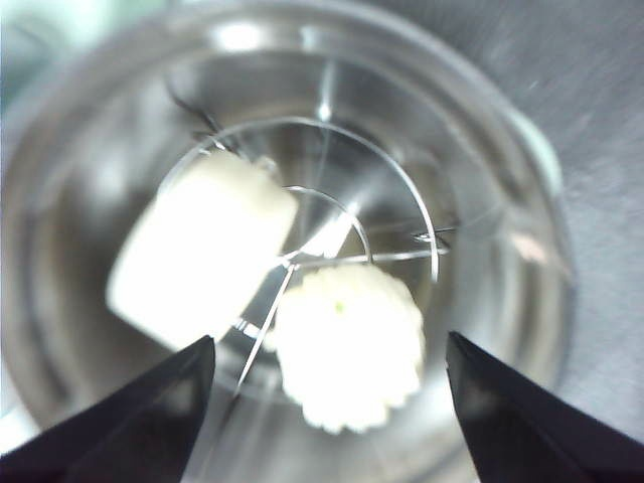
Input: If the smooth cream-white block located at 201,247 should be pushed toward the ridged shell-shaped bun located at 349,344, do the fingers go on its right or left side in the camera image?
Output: left
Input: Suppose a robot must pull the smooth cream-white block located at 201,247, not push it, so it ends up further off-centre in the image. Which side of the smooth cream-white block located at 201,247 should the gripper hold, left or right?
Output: left
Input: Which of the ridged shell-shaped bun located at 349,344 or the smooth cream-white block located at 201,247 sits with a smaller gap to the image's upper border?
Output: the smooth cream-white block
